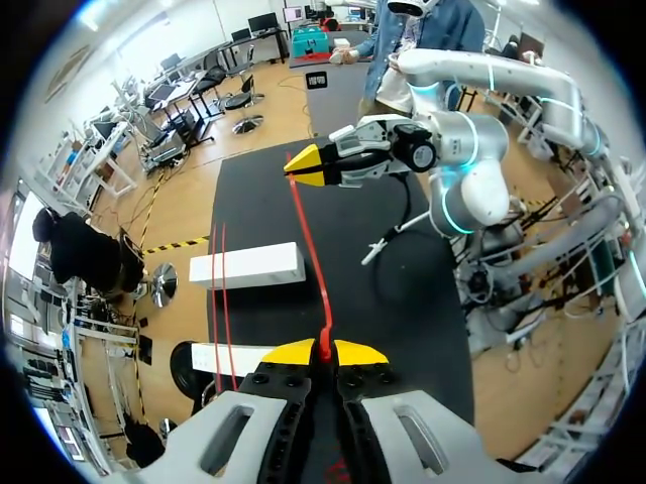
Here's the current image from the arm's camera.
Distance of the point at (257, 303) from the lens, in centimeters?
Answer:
It's about 52.4cm away.
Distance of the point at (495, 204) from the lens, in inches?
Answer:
Its depth is about 9.9in.
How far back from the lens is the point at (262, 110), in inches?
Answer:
Its depth is about 84.6in.
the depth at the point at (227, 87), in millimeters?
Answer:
Roughly 2584mm from the viewpoint.
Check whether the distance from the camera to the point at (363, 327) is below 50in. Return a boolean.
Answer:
True
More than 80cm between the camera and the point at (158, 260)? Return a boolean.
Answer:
True
